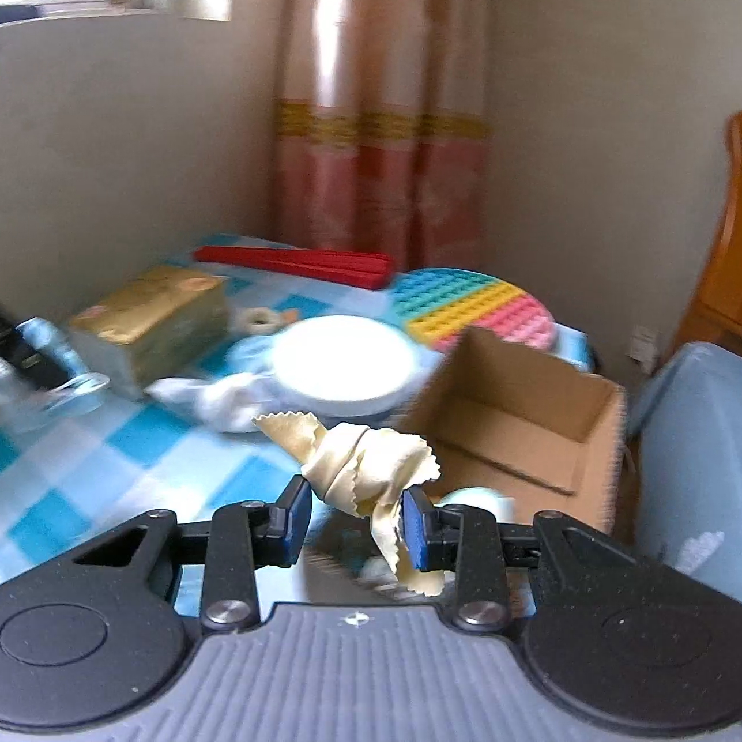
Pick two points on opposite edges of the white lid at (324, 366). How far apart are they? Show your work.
Actual size ≈ 9.5 cm
Edges: (272, 366), (415, 366)
Size in the image = 415 - 272 = 143 px
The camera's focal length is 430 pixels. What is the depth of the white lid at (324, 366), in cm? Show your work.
Distance from the camera = focal length × actual size / size in the image = 430 × 9.5 / 143 = 28.6 cm
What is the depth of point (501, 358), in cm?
32.5
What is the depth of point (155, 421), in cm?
32.3
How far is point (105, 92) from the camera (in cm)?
34.7
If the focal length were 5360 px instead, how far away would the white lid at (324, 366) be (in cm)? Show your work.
Distance from the camera = focal length × actual size / size in the image = 5360 × 9.5 / 143 = 356.1 cm
